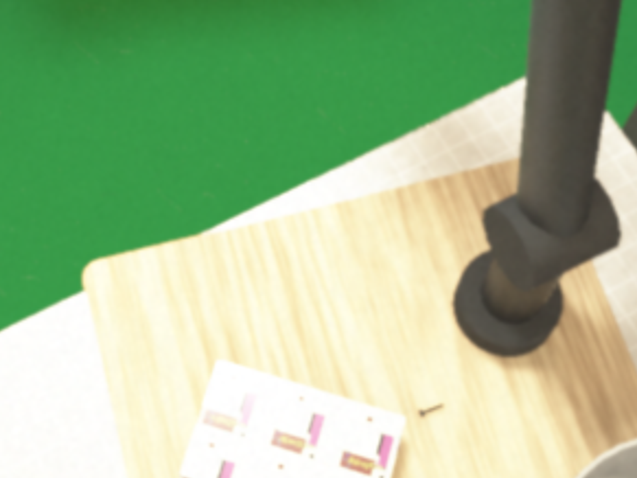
[INFO] point (191, 444) depth from viewpoint: 96.6 cm
[INFO] point (314, 406) camera distance: 98.2 cm
[INFO] spatial distance point (191, 444) to point (167, 299): 13.7 cm
[INFO] point (167, 299) depth: 104.3 cm
[INFO] range to point (436, 380): 102.9 cm
[INFO] direct distance point (438, 95)–point (33, 183): 73.5 cm
[INFO] viewer distance to point (438, 95): 219.0 cm
